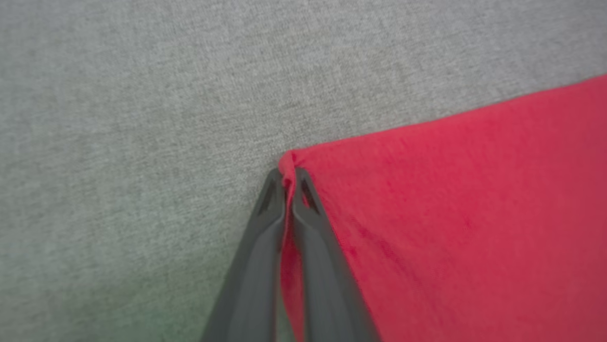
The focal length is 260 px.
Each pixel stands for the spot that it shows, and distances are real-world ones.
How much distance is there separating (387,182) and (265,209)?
0.153 feet

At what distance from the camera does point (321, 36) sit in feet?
0.333

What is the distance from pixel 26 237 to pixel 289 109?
107 millimetres

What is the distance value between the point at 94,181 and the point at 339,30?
0.111 meters

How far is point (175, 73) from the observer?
9.5 cm

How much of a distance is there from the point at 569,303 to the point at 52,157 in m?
0.204

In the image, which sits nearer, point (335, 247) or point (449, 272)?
point (335, 247)

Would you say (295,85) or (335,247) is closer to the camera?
(335,247)

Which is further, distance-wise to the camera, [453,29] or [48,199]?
[453,29]

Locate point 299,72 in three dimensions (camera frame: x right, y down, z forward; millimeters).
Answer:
(-2, -39, 99)

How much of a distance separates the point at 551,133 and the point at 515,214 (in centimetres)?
4.0

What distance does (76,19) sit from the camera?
0.316ft

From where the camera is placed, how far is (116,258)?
8.6 centimetres

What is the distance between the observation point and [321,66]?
0.327 feet

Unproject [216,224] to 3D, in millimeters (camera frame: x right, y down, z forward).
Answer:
(-31, 19, 90)

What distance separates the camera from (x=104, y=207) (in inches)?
3.44

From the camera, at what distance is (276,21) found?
10.1cm

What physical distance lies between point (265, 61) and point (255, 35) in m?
0.013

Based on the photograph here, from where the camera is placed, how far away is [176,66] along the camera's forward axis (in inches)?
3.77

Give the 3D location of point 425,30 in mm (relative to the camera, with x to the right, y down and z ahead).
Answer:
(52, -60, 106)

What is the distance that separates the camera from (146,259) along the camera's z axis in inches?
3.41
